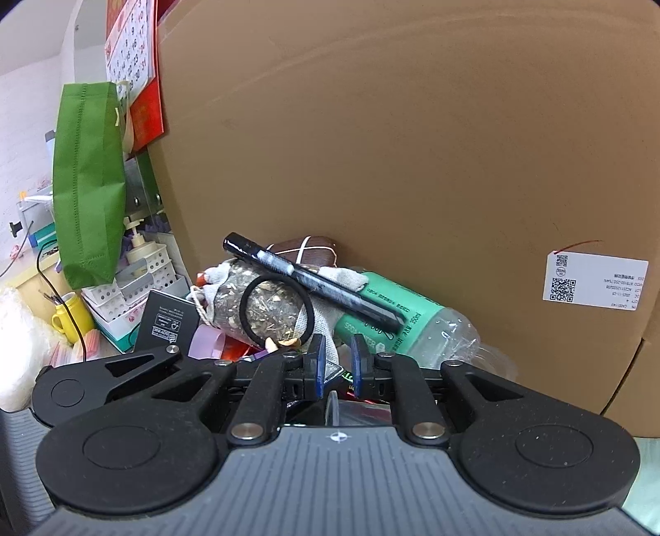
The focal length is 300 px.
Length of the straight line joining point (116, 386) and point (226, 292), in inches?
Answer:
4.3 inches.
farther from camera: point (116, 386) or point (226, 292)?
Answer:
Point (226, 292).
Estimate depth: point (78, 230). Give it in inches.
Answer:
15.0 inches.
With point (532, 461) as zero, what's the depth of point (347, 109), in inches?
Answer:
6.6 inches.
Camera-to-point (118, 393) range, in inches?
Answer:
4.1 inches.
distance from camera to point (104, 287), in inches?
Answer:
18.7 inches.
